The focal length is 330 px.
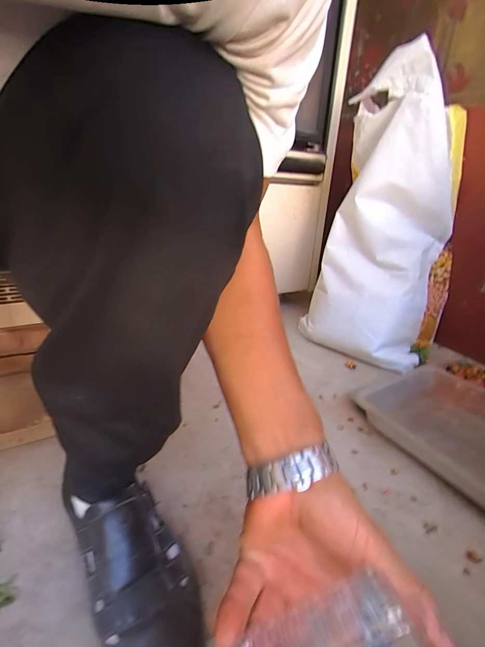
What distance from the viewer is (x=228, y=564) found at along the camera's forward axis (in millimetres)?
372

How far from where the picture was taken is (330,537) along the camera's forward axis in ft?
0.657

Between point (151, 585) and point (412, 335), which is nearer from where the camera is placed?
point (151, 585)

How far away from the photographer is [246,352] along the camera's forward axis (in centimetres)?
26.3

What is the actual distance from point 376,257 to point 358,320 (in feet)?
0.505

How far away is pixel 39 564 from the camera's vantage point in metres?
0.364

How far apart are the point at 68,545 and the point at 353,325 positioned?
26.92 inches

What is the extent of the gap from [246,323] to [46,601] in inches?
13.91

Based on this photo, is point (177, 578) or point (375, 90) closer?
point (177, 578)

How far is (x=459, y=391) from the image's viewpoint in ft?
2.191

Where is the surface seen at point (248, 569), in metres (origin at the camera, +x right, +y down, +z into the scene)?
(0.004, 0.160, 0.213)

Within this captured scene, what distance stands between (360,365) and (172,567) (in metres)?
0.587

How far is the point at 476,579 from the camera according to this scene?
1.221ft

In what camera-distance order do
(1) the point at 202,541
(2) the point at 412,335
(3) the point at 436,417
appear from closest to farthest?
(1) the point at 202,541, (3) the point at 436,417, (2) the point at 412,335

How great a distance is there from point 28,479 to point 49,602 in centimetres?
18.7

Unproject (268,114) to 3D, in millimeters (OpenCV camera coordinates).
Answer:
(17, -133, 209)

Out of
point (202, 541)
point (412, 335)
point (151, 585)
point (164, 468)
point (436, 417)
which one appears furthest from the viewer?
point (412, 335)

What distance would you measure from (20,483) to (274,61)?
1.878 feet

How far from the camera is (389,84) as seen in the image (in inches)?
25.42

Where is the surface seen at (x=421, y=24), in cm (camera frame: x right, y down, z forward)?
(43.1, -71.8, 78.7)

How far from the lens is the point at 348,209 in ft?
2.489

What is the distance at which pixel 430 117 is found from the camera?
630 millimetres
